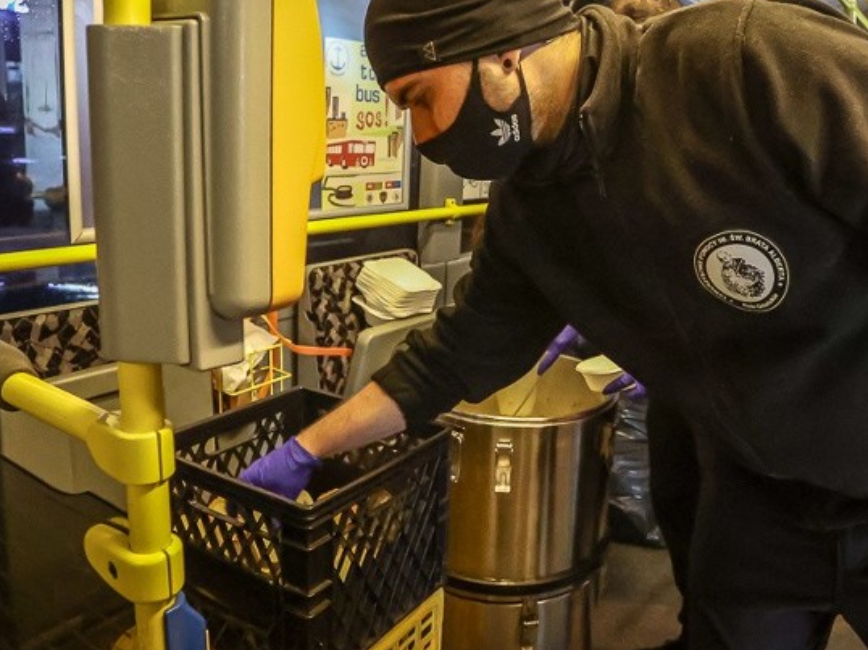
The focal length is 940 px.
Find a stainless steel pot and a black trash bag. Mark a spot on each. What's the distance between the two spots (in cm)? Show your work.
Stainless steel pot: pixel (529, 481), depth ≈ 141.3 cm
Black trash bag: pixel (631, 479), depth ≈ 212.7 cm
Difference in the image plane ≈ 29.1 cm
Depth difference = 212.7 - 141.3 = 71.4 cm
Distance = √(difference in the image plane² + depth difference²) = √(29.1² + 71.4²) = 77.1 cm
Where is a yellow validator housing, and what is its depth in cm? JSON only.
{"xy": [207, 152], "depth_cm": 62.1}
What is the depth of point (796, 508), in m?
1.043
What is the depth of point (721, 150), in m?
0.905
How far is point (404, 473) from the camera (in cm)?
89.6
